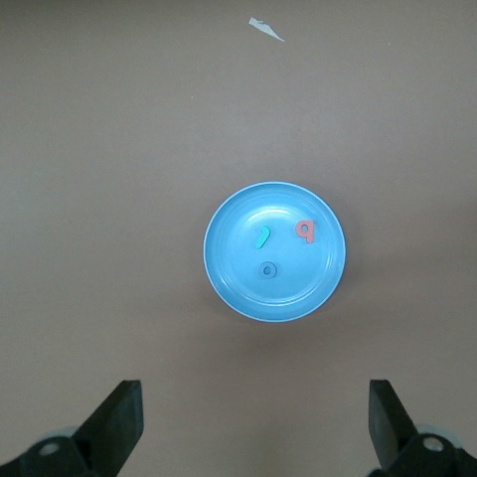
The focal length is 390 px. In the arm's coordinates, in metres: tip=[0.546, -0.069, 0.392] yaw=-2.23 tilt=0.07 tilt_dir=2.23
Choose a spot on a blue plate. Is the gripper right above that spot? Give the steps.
Blue plate: at (274, 250)
Going straight down, the gripper lands at: (279, 244)
Gap right in the picture ≈ -0.006 m
Gap up in the picture ≈ -0.008 m
Picture right, in the arm's axes = (cos(yaw), sin(yaw)) = (cos(-2.23), sin(-2.23)) = (-0.612, -0.790)
Picture up, in the arm's axes = (-sin(yaw), cos(yaw)) = (0.790, -0.612)
Move = gap right · picture right + gap up · picture up = -0.006 · (-0.612, -0.790) + (-0.008) · (0.790, -0.612) = (-0.003, 0.010) m
New position = tip + move = (0.546, -0.069) + (-0.003, 0.010) = (0.543, -0.059) m
Length of the move = √((-0.003)² + 0.010²) = 0.010 m
Lined up (within 0.02 m)? 0.010 < 0.02, so yes
